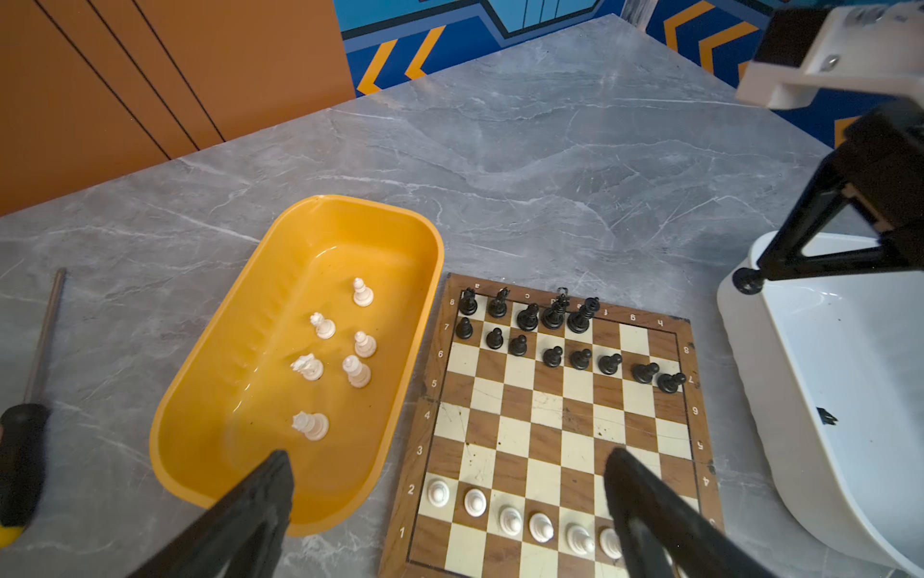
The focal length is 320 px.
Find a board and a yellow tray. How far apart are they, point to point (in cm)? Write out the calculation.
Board: at (518, 428), depth ≈ 26.6 cm
Yellow tray: at (232, 400), depth ≈ 28.1 cm
Difference across the image ≈ 24.5 cm
Depth difference = 28.1 - 26.6 = 1.5 cm
Straight-line distance = sqrt(difference across the image^2 + depth difference^2) = sqrt(24.5^2 + 1.5^2) = 24.5 cm
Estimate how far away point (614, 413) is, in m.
0.27
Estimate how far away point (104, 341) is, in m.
0.32
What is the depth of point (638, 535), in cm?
8.1
